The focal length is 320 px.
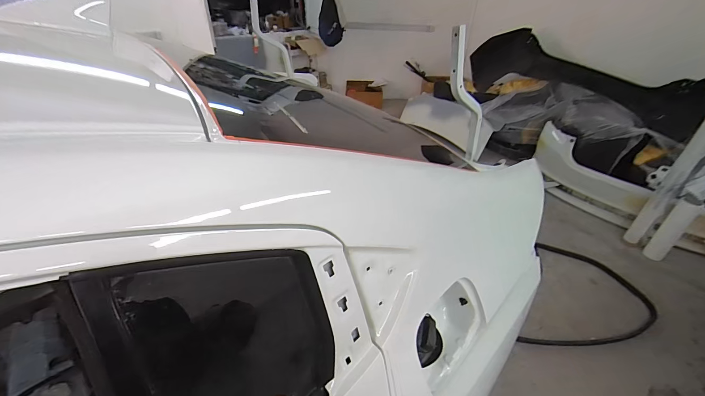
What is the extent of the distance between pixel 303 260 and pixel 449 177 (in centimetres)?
65.9

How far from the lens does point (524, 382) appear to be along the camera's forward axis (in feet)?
5.12

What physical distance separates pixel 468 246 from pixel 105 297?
2.651 feet

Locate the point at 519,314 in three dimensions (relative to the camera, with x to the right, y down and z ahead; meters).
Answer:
(0.441, 0.308, 0.842)

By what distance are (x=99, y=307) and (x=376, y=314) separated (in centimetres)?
34.4

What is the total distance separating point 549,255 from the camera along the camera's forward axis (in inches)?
94.97

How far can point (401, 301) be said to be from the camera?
0.51 meters

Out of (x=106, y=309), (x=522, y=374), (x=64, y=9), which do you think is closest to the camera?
(x=106, y=309)

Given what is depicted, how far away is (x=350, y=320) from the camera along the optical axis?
1.471 ft

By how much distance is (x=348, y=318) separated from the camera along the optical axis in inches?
17.50

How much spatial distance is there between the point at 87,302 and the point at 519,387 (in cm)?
184.4

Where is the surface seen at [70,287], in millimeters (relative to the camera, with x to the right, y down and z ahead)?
(-222, 70, 250)

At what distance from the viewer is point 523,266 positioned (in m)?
0.80

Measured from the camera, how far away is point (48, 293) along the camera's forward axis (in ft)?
0.79

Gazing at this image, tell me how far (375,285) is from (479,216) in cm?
49.3

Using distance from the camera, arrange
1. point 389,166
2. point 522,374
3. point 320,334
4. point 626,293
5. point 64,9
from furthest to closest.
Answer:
1. point 626,293
2. point 522,374
3. point 389,166
4. point 64,9
5. point 320,334

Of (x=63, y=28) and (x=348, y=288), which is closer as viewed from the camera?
(x=348, y=288)

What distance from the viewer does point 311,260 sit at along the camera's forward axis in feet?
1.27

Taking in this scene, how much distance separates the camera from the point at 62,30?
2.093ft

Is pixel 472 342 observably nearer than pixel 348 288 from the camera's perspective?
No

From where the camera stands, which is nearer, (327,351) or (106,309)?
(106,309)

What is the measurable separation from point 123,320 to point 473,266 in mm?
790

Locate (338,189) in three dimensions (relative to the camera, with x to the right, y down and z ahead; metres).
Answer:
(-0.046, -0.030, 1.083)
